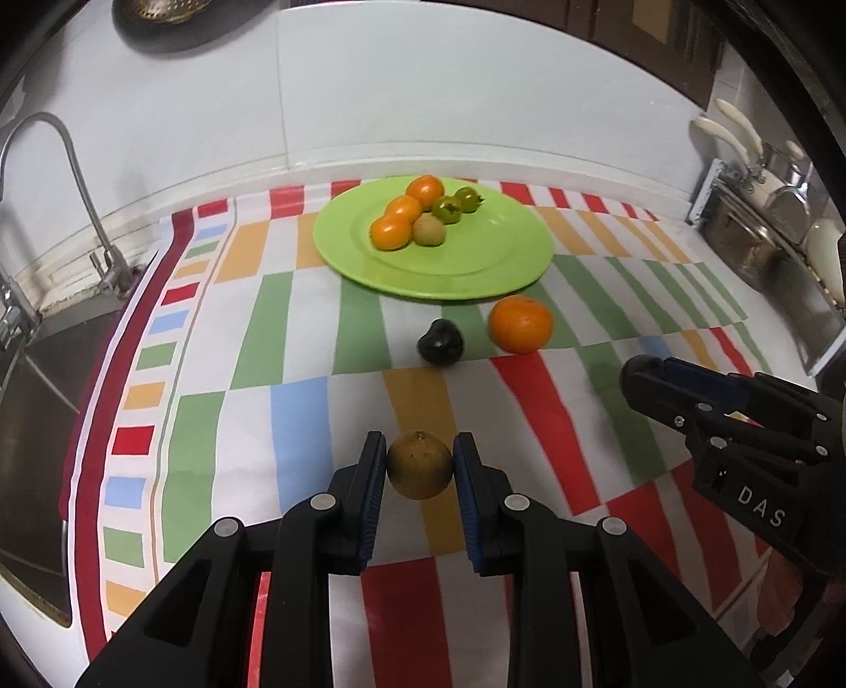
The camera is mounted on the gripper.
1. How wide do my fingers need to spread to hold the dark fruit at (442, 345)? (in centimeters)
~2.5 cm
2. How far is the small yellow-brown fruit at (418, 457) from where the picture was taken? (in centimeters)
~10.7 cm
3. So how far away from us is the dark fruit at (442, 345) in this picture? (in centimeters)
~18.7 cm
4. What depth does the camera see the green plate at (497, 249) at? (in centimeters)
~27.6 cm
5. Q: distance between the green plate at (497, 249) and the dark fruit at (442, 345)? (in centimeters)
~13.9 cm
